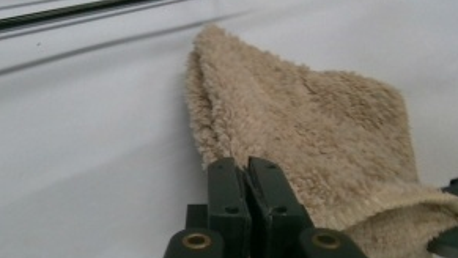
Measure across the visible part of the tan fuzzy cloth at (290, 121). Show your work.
Actual size ≈ 14.4 cm
Opposite edges: (190, 57), (454, 225)
Size in the image = √((454 - 190)² + (225 - 57)²) = 313 px
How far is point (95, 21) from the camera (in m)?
0.183
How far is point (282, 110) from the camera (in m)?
0.178
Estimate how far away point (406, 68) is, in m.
0.256
